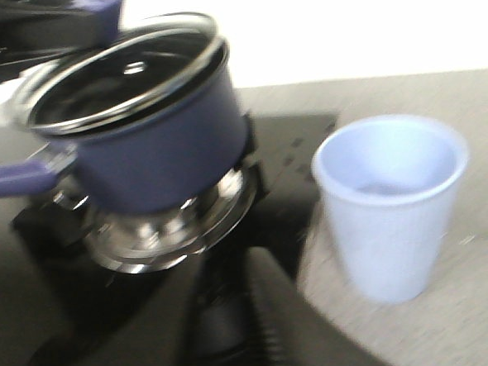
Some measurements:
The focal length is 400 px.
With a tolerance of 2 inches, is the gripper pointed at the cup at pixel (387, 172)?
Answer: no
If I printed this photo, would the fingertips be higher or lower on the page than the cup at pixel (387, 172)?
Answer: In the photo, the fingertips appear lower than the cup at pixel (387, 172).
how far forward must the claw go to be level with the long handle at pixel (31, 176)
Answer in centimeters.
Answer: Around 16.3 centimeters forward.
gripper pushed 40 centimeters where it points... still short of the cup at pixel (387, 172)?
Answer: no
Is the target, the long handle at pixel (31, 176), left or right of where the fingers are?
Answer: Left.
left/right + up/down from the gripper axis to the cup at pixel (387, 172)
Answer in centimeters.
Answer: The gripper should go 11.4 centimeters right and 3.0 centimeters down.
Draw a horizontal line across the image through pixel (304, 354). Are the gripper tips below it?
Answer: No.
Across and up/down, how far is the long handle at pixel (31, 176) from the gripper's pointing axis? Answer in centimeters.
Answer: Move 13.2 centimeters left and 3.1 centimeters down.
